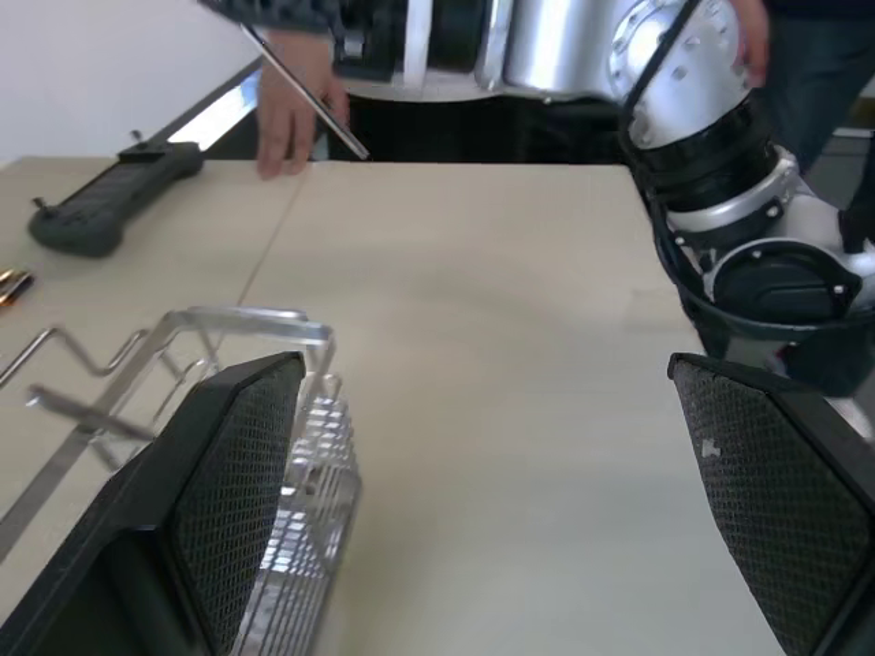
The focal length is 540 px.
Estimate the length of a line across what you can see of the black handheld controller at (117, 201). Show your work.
Real size ≈ 20.9 cm
Opposite edges: (42, 244), (202, 155)
Size in pixels = √((202 - 42)² + (244 - 155)²) = 183 px
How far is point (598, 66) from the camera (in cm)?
22.6
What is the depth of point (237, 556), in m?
0.070
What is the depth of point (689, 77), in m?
0.233
